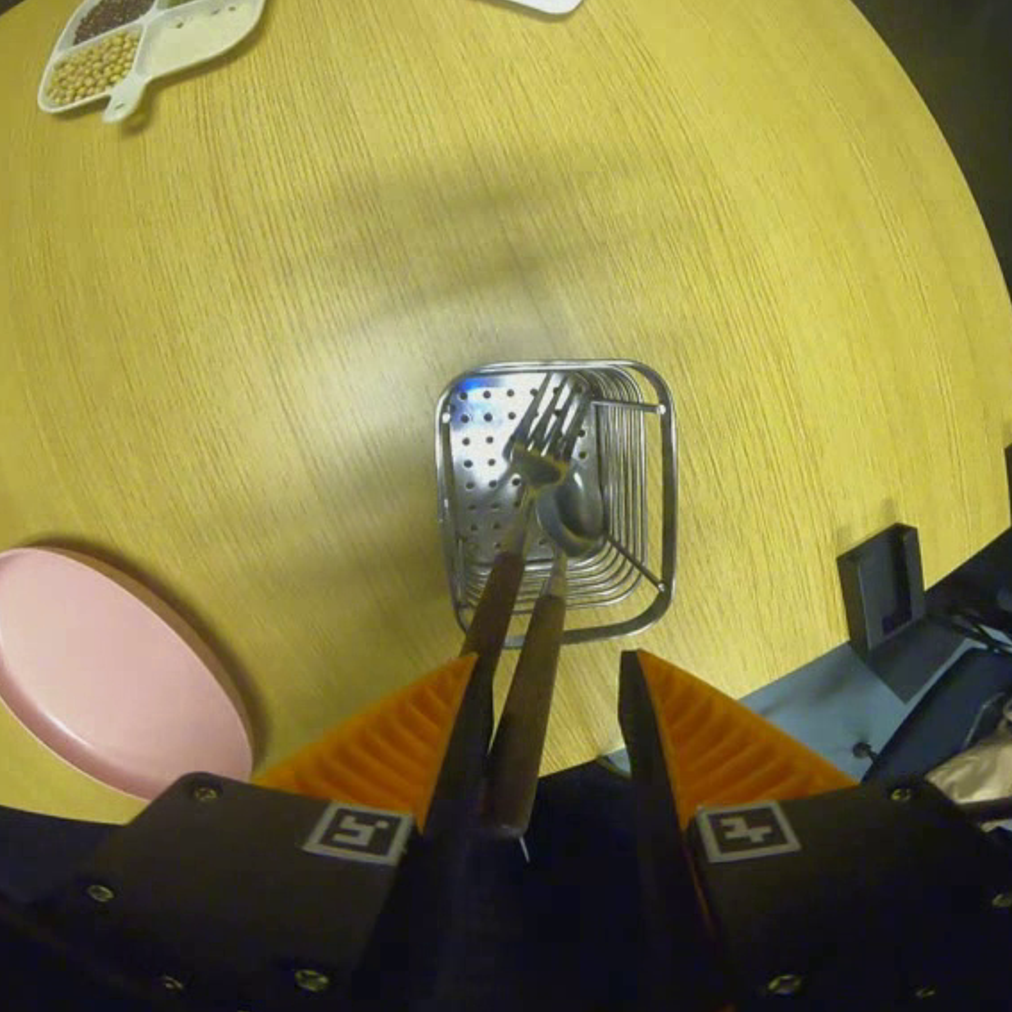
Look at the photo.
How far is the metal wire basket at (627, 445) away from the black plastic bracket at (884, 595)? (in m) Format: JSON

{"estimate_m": 0.210}

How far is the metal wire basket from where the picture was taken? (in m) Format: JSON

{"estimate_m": 0.279}

